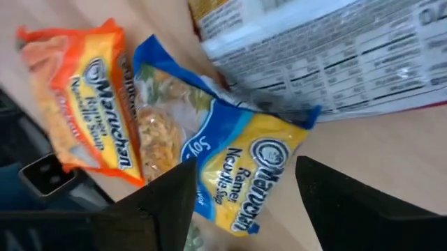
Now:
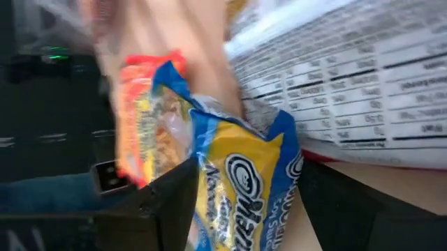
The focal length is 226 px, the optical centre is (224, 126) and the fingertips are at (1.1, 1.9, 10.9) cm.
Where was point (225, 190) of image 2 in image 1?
[245, 164]
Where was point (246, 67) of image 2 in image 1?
[240, 63]
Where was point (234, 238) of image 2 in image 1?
[248, 195]
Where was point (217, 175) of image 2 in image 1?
[238, 153]
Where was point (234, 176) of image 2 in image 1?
[258, 153]
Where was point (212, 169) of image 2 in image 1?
[235, 150]
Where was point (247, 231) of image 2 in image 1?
[266, 188]
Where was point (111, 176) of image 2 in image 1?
[49, 174]
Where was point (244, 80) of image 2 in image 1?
[241, 75]
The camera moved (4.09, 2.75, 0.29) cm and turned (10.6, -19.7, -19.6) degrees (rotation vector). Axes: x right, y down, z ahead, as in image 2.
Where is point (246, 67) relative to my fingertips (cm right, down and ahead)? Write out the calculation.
Match in image 1: (240, 63)
Lens distortion: small
Corrected for the turn = (240, 63) rotated by (-10.6, 19.7, 19.6) degrees = (335, 125)
Parallax in x = 335 - 246 = 89 px
Pixels from centre = 335 - 224 = 111 px
Depth = (focal length * move right - pixels from centre * move ahead) / parallax = (226 * 4.09 - 111 * 0.29) / 89 = (924.34 - 32.19) / 89 = 892.15 / 89 = 10.0 cm
Right of the camera = (x - centre x) * depth / focal length = (246 - 224) * 10.0 / 226 = 1.0 cm
Down from the camera = (y - centre y) * depth / focal length = (67 - 126) * 10.0 / 226 = -2.6 cm
From the fingertips = (right, down, depth) - fingertips = (1.0, -2.6, 10.0) - (1.1, 1.9, 10.9) = (-0.1, -4.5, -0.9) cm
Would the fingertips close on that exact spot? no
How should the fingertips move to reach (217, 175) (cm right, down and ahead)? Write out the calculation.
Match in image 1: (238, 153)
Lens distortion: small
Corrected for the turn = (238, 153) rotated by (-10.6, 19.7, 19.6) degrees = (303, 218)
Parallax in x = 303 - 217 = 86 px
Pixels from centre = 303 - 224 = 79 px
Depth = (focal length * move right - pixels from centre * move ahead) / parallax = (226 * 4.09 - 79 * 0.29) / 86 = (924.34 - 22.91) / 86 = 901.43 / 86 = 10.5 cm
Right of the camera = (x - centre x) * depth / focal length = (217 - 224) * 10.5 / 226 = -0.3 cm
Down from the camera = (y - centre y) * depth / focal length = (175 - 126) * 10.5 / 226 = 2.3 cm
From the fingertips = (right, down, depth) - fingertips = (-0.3, 2.3, 10.5) - (1.1, 1.9, 10.9) = (-1.4, 0.4, -0.4) cm
Would the fingertips close on that exact spot? yes
